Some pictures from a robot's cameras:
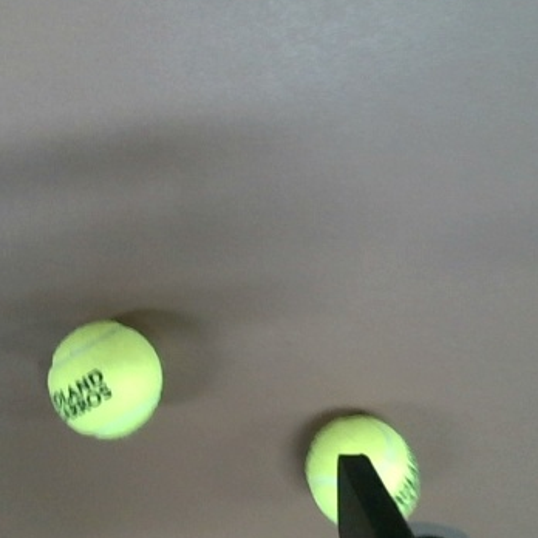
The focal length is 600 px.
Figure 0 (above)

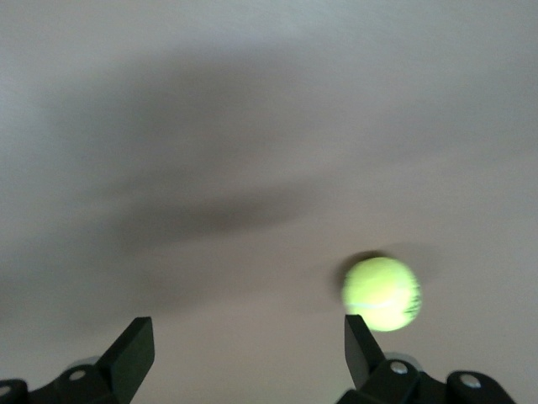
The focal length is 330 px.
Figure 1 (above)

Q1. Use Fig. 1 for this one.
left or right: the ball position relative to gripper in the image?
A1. right

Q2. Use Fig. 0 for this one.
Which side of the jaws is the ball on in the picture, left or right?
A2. left

